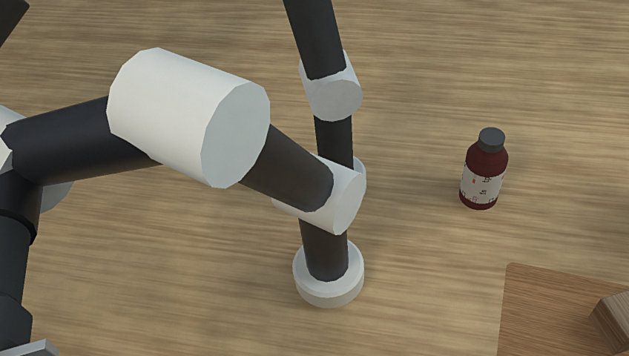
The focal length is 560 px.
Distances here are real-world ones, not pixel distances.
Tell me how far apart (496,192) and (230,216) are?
351mm

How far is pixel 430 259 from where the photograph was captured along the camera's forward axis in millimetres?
693

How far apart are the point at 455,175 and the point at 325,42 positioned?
1.029 feet

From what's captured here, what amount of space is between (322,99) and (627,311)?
389 millimetres

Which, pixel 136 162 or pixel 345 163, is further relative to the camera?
pixel 345 163

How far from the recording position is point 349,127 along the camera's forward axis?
66.6cm

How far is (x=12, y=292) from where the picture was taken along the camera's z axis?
329mm

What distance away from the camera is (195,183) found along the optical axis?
80.2cm

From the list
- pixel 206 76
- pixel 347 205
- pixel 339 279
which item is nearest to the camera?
pixel 206 76

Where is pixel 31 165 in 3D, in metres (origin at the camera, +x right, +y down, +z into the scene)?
(-0.187, -0.008, 0.370)

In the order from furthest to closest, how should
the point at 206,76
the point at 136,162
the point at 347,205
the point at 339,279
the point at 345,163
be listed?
the point at 345,163, the point at 339,279, the point at 347,205, the point at 136,162, the point at 206,76

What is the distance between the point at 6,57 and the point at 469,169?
0.86 meters

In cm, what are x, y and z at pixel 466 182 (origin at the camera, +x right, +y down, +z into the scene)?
(19.3, 0.5, 71.0)

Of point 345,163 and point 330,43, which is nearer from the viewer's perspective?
point 330,43

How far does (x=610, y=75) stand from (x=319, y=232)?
59.3 cm

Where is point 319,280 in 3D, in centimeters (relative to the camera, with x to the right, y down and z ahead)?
(0.6, 11.9, 64.7)

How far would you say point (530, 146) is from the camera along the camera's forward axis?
0.80 meters

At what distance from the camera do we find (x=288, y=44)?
0.99 m

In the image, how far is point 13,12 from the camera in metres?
0.51

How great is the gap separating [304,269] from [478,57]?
49.6 cm

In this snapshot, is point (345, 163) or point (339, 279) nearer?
point (339, 279)

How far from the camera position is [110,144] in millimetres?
334

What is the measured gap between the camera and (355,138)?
32.77 inches
